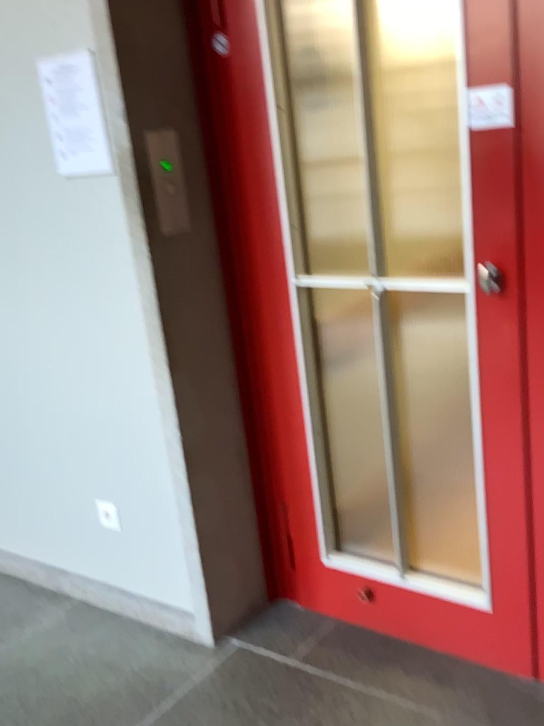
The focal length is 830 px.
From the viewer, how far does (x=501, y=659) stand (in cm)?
222

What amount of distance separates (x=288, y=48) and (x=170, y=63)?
433 millimetres

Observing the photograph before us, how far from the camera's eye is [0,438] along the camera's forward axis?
9.79 feet

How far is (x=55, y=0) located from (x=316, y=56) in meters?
0.76

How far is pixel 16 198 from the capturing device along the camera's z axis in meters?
2.54

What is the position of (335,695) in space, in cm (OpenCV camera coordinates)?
(17, 90, 225)

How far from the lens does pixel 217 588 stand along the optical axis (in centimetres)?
250

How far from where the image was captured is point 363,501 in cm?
283

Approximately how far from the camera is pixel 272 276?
7.58 ft

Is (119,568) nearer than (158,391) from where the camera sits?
No

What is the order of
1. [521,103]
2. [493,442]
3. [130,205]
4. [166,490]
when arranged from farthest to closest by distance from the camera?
[166,490] > [130,205] > [493,442] > [521,103]

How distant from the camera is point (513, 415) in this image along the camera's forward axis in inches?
77.8

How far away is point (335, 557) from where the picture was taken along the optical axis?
2.52 meters

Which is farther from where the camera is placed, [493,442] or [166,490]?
[166,490]

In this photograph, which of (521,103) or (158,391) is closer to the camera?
(521,103)

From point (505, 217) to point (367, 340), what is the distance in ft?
2.95

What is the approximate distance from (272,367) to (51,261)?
74 cm

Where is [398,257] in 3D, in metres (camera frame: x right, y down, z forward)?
(0.33, -0.28, 2.18)

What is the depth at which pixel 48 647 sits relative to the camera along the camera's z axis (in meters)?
2.65

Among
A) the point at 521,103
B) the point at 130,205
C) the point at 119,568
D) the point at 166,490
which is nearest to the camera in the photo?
the point at 521,103

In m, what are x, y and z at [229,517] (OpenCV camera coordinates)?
(-0.13, 0.47, 2.52)

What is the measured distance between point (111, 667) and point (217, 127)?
63.0 inches

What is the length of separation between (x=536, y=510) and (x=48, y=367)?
1.55 m
